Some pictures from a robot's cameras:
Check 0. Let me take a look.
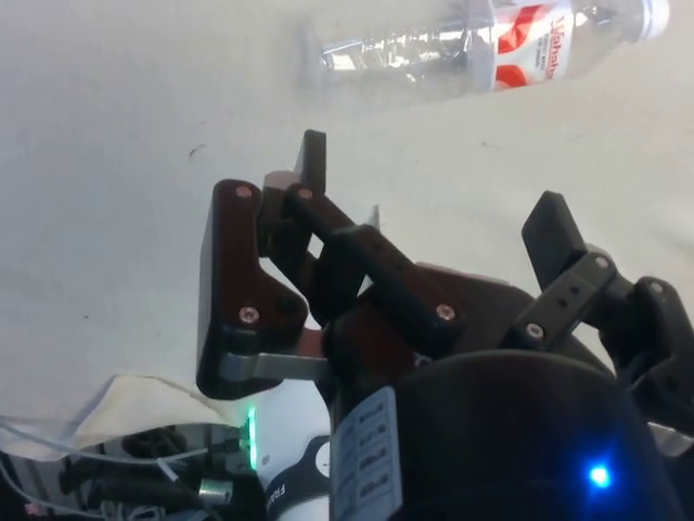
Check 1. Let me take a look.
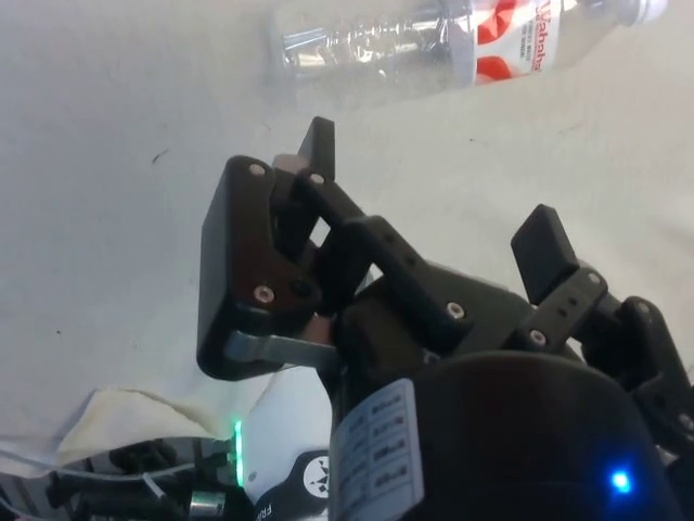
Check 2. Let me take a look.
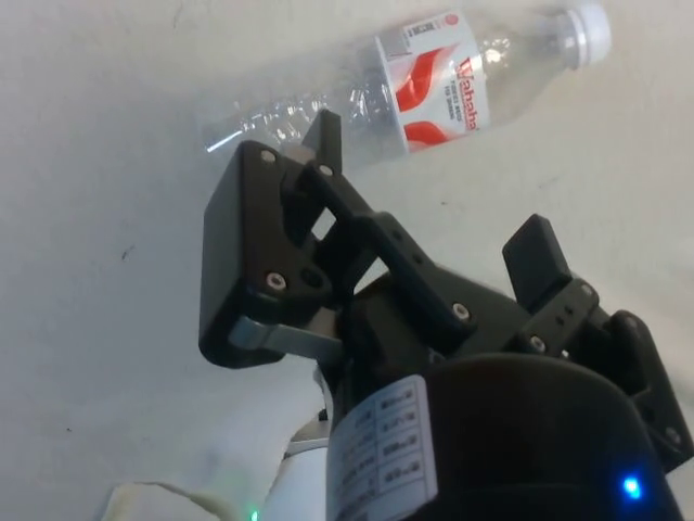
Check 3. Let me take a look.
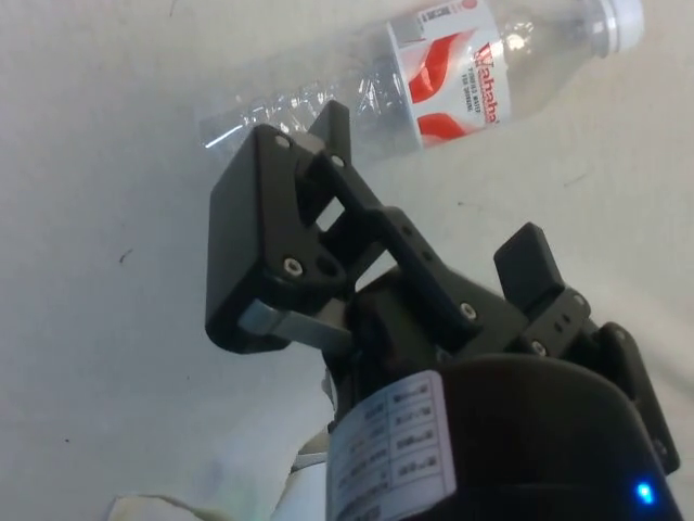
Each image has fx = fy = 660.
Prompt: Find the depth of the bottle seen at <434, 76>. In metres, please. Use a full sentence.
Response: From the look of it, the bottle seen at <434, 76> is 0.315m from the camera.

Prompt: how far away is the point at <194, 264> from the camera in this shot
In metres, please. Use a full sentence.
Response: The point at <194, 264> has a depth from the camera of 0.450m.

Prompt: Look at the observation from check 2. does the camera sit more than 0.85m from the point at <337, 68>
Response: no

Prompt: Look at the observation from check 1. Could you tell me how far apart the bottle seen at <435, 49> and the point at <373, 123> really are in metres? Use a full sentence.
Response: The bottle seen at <435, 49> and the point at <373, 123> sit about 0.092m from each other.

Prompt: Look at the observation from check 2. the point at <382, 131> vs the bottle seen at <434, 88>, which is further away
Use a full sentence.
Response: Between the point at <382, 131> and the bottle seen at <434, 88>, the more distant from the lens is the point at <382, 131>.

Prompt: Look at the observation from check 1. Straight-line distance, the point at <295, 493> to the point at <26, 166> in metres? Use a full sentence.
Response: The vector from the point at <295, 493> to the point at <26, 166> has a length of 0.329m.

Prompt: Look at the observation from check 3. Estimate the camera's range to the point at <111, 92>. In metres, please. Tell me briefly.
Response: The depth of the point at <111, 92> is 0.371m.

